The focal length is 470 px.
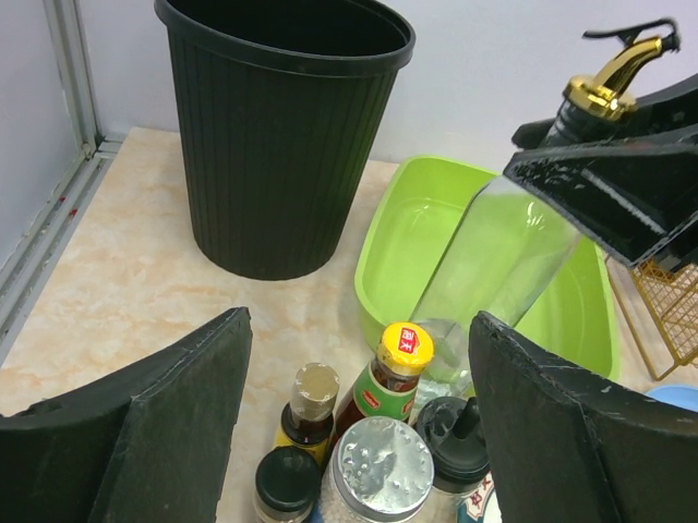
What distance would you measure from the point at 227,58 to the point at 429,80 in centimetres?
43.0

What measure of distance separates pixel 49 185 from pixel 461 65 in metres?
0.612

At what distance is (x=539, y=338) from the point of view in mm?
568

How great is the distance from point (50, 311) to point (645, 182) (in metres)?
0.505

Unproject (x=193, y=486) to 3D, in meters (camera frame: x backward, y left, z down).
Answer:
(-0.100, 0.033, 0.048)

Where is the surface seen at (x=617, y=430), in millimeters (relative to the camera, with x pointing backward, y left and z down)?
(-62, -36, 23)

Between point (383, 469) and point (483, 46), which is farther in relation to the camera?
point (483, 46)

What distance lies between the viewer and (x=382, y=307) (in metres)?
0.550

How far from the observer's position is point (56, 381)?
0.414m

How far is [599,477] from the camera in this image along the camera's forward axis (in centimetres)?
6.7

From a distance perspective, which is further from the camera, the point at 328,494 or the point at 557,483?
the point at 328,494

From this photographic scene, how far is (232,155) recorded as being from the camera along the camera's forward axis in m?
0.431

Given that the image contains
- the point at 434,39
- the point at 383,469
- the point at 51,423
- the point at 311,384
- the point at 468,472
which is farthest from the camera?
the point at 434,39

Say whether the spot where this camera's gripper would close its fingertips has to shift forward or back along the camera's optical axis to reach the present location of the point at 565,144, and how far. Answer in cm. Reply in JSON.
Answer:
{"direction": "forward", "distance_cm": 8.4}

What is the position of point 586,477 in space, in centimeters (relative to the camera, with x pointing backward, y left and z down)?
(-7.1, -3.6, 3.3)

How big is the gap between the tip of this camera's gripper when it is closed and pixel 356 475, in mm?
146

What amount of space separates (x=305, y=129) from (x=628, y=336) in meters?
0.496

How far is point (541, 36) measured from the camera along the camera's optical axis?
2.228ft

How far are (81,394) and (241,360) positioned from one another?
5.9 cm

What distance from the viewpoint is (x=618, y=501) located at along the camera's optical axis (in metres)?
0.062

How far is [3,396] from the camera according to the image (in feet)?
1.299

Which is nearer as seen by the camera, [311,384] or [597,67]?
[311,384]

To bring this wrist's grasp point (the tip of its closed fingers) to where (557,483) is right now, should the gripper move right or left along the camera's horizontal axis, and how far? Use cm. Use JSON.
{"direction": "right", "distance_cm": 3.4}

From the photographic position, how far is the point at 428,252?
0.643 meters

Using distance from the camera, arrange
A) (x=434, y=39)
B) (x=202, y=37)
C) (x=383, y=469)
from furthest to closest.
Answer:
(x=434, y=39)
(x=202, y=37)
(x=383, y=469)

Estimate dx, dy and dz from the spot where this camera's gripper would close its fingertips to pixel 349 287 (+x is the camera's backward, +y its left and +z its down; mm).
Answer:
(-420, 1, 11)

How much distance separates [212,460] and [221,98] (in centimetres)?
34.3
